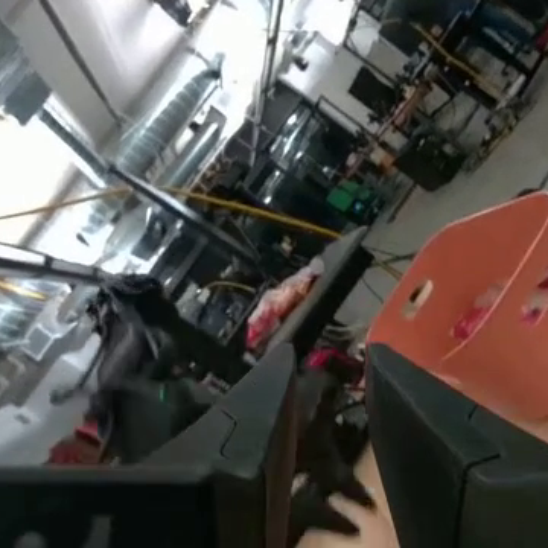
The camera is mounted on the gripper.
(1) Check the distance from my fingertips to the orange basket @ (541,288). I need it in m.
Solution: 0.354 meters
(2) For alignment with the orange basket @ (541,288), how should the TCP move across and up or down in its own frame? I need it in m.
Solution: 0.196 meters right / 0.094 meters down
